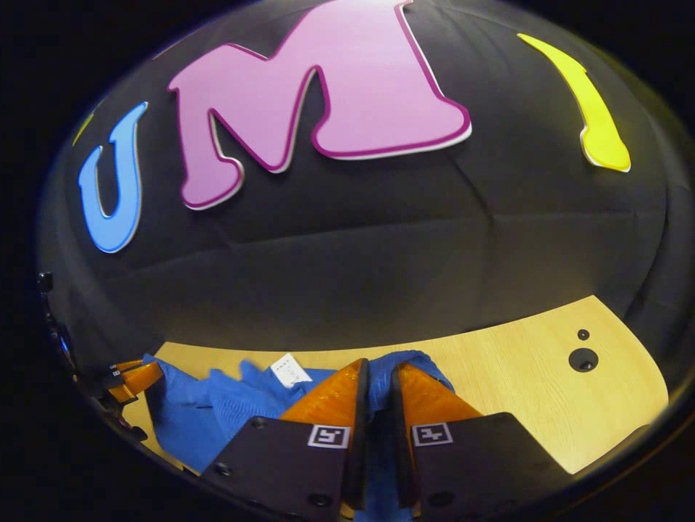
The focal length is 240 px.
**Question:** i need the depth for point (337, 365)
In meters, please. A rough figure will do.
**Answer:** 0.37 m

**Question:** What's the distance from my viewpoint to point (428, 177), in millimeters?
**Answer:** 217 mm

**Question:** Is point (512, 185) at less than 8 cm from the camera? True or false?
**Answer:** false

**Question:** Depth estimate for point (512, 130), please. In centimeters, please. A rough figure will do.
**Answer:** 17 cm

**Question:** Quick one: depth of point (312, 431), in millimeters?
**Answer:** 59 mm

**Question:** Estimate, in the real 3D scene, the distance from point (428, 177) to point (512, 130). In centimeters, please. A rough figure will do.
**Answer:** 12 cm

